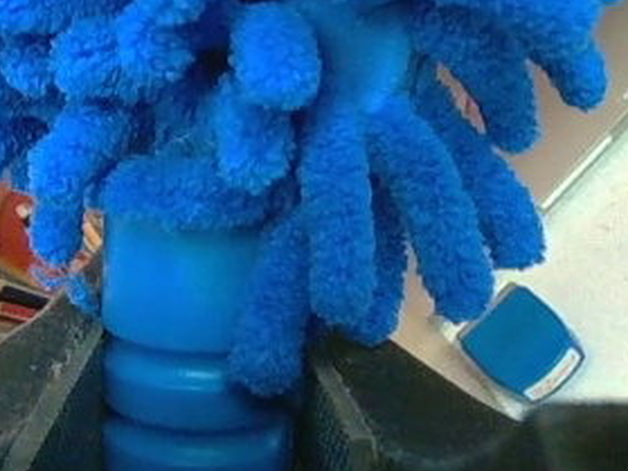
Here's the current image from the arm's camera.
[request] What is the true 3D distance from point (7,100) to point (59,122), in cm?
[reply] 1.1 cm or so.
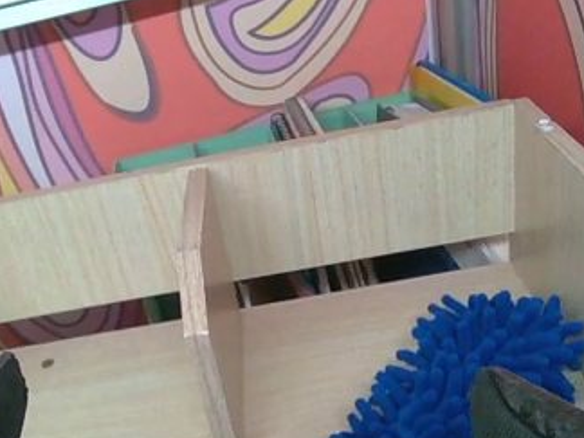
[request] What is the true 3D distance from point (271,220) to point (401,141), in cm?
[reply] 9.0 cm or so.
